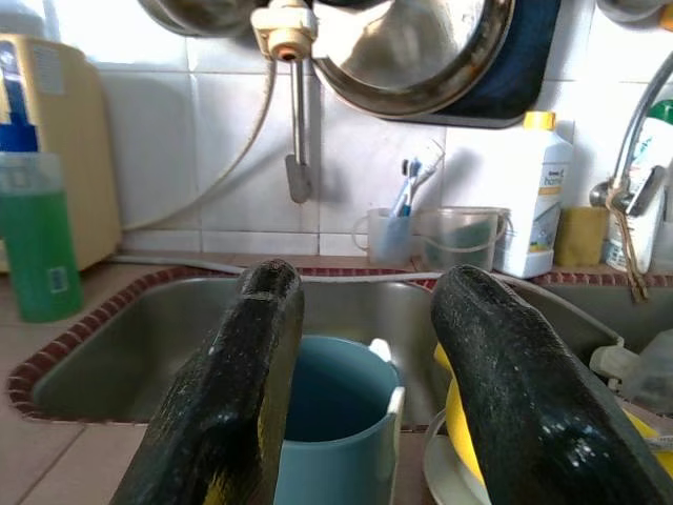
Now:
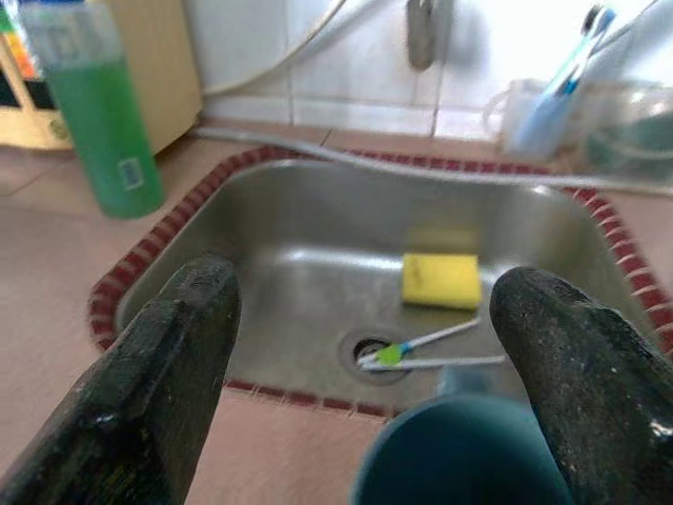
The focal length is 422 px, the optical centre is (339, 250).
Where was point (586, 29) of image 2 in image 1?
[404, 174]
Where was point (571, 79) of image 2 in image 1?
[405, 205]
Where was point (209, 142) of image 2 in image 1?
[127, 266]
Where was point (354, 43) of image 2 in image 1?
[251, 188]
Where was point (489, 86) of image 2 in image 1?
[353, 214]
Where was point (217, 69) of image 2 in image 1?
[137, 210]
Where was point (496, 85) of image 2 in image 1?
[358, 213]
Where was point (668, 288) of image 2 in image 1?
hidden
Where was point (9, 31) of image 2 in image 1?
out of view
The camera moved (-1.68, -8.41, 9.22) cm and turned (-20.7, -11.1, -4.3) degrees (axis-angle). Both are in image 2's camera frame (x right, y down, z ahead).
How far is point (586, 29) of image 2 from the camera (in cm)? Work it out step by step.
In image 1: (404, 174)
Lens distortion: small
Without the rotation = (404, 174) rotated by (20.7, 11.1, 4.3) degrees = (523, -3)
Disparity in x = 523 - 586 = -63 px
Pixels from centre = 523 - 339 = 184 px
Depth = (focal length * move right - pixels from centre * move ahead) / disparity = (422 * (-1.68) - 184 * 9.22) / (-63) = (-708.96 - 1696.48) / (-63) = -2405.44 / (-63) = 38.2 cm
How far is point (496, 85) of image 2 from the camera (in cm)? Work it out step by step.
In image 1: (358, 213)
Lens distortion: small
Without the rotation = (358, 213) rotated by (20.7, 11.1, 4.3) degrees = (459, 48)
Disparity in x = 459 - 496 = -37 px
Pixels from centre = 459 - 339 = 120 px
Depth = (focal length * move right - pixels from centre * move ahead) / disparity = (422 * (-1.68) - 120 * 9.22) / (-37) = (-708.96 - 1106.4) / (-37) = -1815.36 / (-37) = 49.1 cm
